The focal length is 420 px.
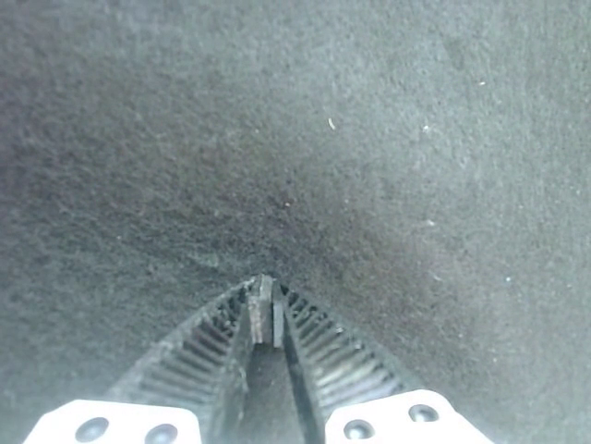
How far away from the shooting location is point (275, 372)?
13.1 centimetres

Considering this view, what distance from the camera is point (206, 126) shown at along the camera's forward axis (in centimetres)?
12.0

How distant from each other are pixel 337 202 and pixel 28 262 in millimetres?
90

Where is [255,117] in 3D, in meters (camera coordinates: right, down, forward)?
(-0.010, -0.029, 0.122)

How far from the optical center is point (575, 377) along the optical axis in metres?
0.127

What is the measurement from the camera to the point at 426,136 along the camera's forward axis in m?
0.110

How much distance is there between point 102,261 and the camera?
0.395ft

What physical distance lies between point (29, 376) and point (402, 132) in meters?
0.125

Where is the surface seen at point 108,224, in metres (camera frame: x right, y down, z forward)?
(-0.052, 0.002, 0.120)

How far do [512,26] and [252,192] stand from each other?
0.086m

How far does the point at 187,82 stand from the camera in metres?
0.117

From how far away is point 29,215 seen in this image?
11.8 cm

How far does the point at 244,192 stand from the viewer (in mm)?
124

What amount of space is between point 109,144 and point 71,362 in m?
0.063

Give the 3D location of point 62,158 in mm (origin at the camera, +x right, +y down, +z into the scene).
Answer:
(-63, -16, 116)

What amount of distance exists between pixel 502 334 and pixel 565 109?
0.220 ft

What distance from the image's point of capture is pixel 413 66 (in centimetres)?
10.7

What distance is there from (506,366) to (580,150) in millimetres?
67
